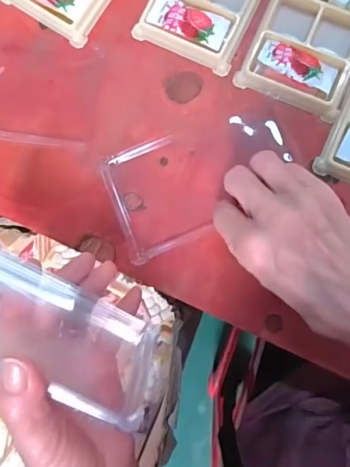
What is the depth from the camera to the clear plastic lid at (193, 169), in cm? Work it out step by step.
Edge pixels: (117, 217), (285, 129)
Actual size across the view ≈ 13.7 cm
Apparent size = √((285 − 117)² + (217 − 129)²) = 190 px
Focal length ≈ 420 px
Distance = focal length × actual size ÷ apparent size = 420 × 13.7 ÷ 190 = 30.3 cm
